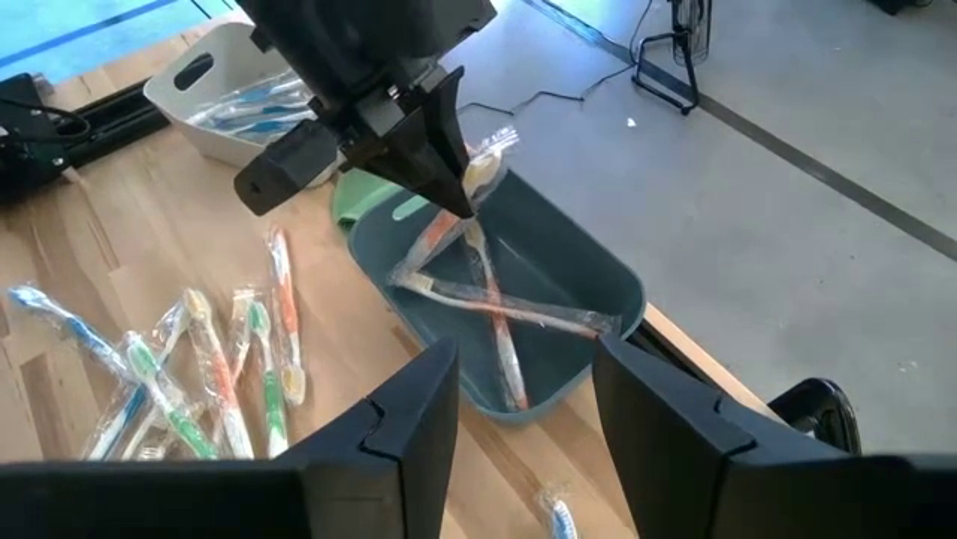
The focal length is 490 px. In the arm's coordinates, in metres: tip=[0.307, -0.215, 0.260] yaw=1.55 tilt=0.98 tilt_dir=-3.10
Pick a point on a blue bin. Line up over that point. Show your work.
Blue bin: pixel (576, 274)
Where the gripper would land: (538, 524)
Error right in the picture ≈ 0.040 m
Error up in the picture ≈ 0.173 m
Picture right, in the arm's axes = (cos(yaw), sin(yaw)) = (cos(1.55), sin(1.55)) = (0.021, 1.000)
Picture up, in the arm's axes = (-sin(yaw), cos(yaw)) = (-1.000, 0.021)
Move = error right × picture right + error up × picture up = 0.040 × (0.021, 1.000) + 0.173 × (-1.000, 0.021) = (-0.172, 0.044) m
Target = tip + move = (0.307, -0.215) + (-0.172, 0.044) = (0.135, -0.171) m
Distance to move = √((-0.172)² + 0.044²) = 0.178 m
Lined up before the move (within 0.02 m)? 0.178 ≥ 0.02, so no
